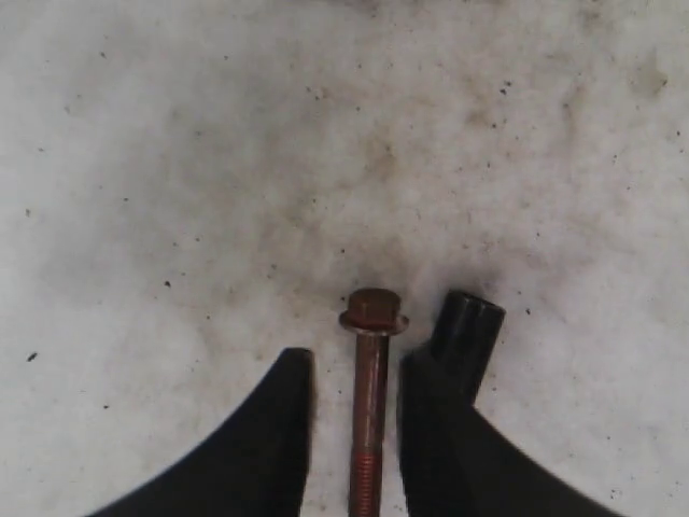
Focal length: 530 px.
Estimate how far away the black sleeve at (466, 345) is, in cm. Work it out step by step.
Actual size ≈ 1.7 cm
Edges: (434, 330), (489, 357)
Apparent size = sqrt((489 - 434)^2 + (357 - 330)^2) = 61 px
Distance from the camera = focal length * actual size / apparent size = 530 * 1.7 / 61 = 14.8 cm
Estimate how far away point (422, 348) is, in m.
0.168
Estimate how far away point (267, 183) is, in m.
0.158
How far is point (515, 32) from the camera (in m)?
0.163
